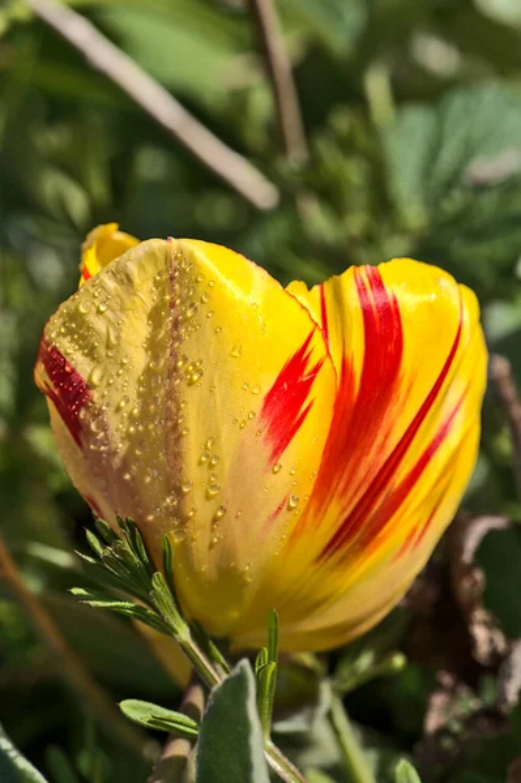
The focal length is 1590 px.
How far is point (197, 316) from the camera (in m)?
0.231
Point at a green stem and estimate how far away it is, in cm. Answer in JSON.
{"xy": [214, 680], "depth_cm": 23.6}
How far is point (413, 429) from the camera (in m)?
0.244
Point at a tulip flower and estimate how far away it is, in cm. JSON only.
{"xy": [267, 424], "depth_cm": 23.5}
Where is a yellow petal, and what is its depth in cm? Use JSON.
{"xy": [193, 413], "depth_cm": 23.5}
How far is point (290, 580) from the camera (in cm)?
24.5
